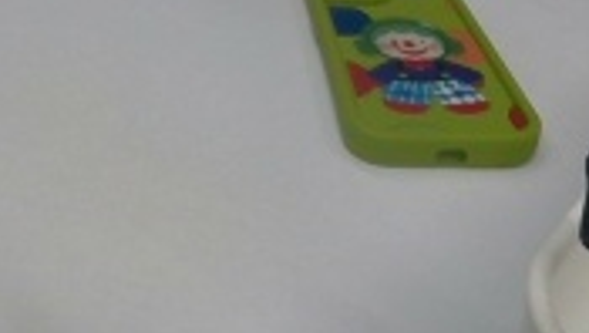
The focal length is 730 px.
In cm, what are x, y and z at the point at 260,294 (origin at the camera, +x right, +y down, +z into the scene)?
(-1.1, 3.9, 23.3)

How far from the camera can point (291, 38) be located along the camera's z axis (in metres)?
0.35

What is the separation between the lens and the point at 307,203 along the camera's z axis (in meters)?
0.27

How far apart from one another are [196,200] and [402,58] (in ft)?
0.39

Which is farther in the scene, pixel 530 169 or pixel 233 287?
pixel 530 169

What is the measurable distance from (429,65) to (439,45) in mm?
19

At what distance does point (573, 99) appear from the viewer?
0.33 meters

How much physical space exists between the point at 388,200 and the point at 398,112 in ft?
0.14

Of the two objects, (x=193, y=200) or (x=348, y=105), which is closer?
(x=193, y=200)

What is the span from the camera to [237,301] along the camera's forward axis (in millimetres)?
230

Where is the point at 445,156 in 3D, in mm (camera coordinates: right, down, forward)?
(56, -5, 287)

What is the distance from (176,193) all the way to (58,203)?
0.04 metres

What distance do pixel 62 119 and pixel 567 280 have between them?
0.22 m

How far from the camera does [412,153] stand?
285 mm

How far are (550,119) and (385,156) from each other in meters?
0.08

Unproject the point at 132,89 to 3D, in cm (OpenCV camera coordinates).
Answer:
(-7.0, -3.3, 31.0)

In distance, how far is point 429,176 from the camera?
11.17 inches

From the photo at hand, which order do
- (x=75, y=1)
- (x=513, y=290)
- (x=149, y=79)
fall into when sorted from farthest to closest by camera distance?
(x=75, y=1) > (x=149, y=79) > (x=513, y=290)

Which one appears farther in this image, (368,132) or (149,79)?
(149,79)

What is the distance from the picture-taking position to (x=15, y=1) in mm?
359

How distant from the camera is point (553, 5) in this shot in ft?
1.32

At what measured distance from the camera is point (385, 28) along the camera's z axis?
347 mm

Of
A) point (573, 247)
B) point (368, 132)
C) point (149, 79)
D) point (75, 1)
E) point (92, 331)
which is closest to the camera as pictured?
point (573, 247)
